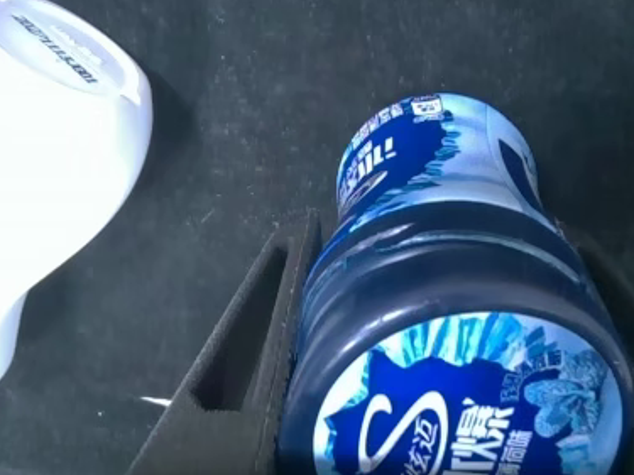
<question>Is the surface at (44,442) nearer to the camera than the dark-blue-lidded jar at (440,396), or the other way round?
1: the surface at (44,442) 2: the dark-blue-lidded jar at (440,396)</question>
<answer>2</answer>
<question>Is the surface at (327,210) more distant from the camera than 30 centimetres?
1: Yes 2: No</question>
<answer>2</answer>
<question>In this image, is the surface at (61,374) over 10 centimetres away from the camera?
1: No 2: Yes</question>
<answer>2</answer>
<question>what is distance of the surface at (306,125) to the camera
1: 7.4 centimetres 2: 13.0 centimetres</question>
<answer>2</answer>
